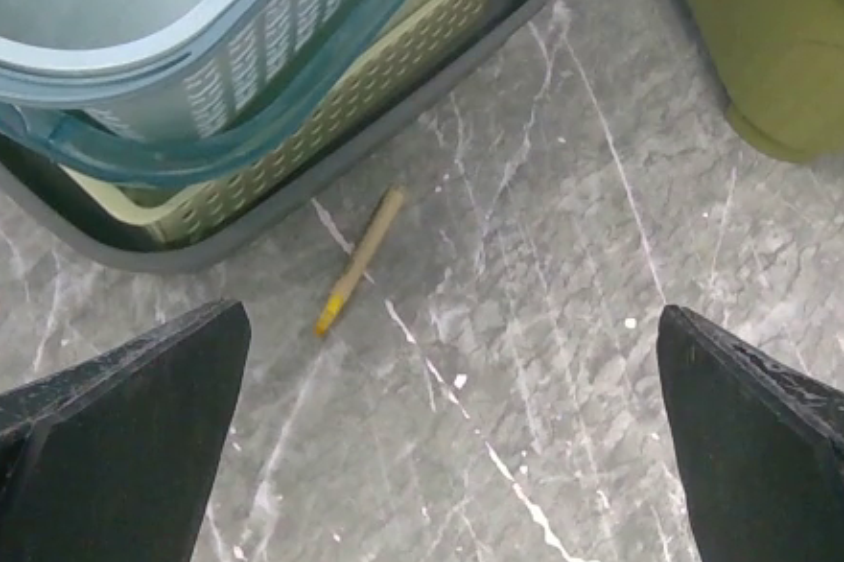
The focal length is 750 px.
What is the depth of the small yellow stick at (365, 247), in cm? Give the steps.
Actual size ≈ 10.2 cm
Edges: (317, 334), (400, 187)
Size in pixels = √((400 - 317)² + (334 - 187)²) = 169 px
Distance from the camera = focal length × actual size / size in pixels = 750 × 10.2 / 169 = 45.3 cm
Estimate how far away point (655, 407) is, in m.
0.443
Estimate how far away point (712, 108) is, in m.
0.539
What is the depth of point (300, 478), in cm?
39.4
